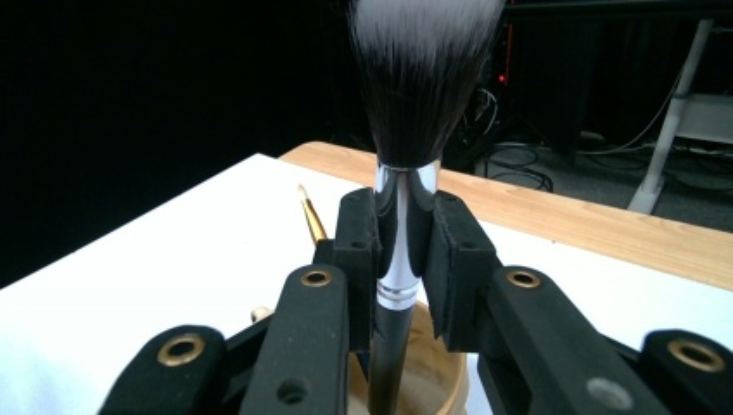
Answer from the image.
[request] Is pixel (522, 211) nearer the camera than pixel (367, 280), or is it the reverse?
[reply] Pixel (522, 211) and pixel (367, 280) differ in depth, and the closer of them is pixel (367, 280).
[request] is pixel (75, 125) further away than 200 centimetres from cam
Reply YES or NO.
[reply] NO.
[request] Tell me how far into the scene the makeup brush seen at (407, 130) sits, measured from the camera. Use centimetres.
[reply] Relative to the camera, the makeup brush seen at (407, 130) sits at a depth of 7.8 centimetres.
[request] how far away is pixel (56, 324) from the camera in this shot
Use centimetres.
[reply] The z-distance from the camera to pixel (56, 324) is 30.6 centimetres.
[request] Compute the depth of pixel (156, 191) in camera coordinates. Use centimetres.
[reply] Relative to the camera, pixel (156, 191) sits at a depth of 85.7 centimetres.
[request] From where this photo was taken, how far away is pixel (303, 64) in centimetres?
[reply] The range from the camera to pixel (303, 64) is 113.1 centimetres.
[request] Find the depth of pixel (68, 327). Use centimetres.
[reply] The distance from the camera to pixel (68, 327) is 30.0 centimetres.
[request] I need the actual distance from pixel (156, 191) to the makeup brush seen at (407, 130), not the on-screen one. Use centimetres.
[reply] As the crow flies, pixel (156, 191) to the makeup brush seen at (407, 130) is 92.0 centimetres.
